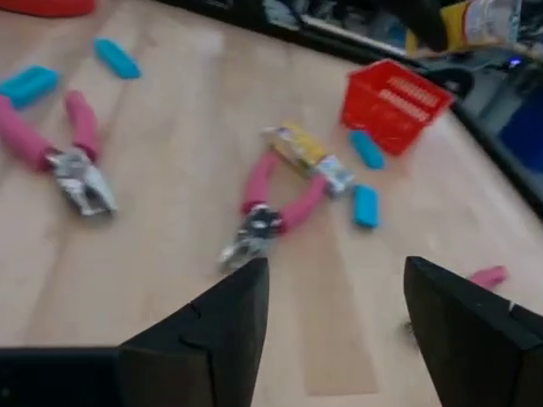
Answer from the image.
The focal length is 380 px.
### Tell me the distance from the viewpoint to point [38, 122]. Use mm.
302 mm

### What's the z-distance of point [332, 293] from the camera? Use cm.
26.1 cm

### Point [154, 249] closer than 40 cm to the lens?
yep

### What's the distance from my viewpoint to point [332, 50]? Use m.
0.645 m

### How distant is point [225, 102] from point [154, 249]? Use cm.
21.8 cm

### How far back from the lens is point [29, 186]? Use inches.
10.0 in

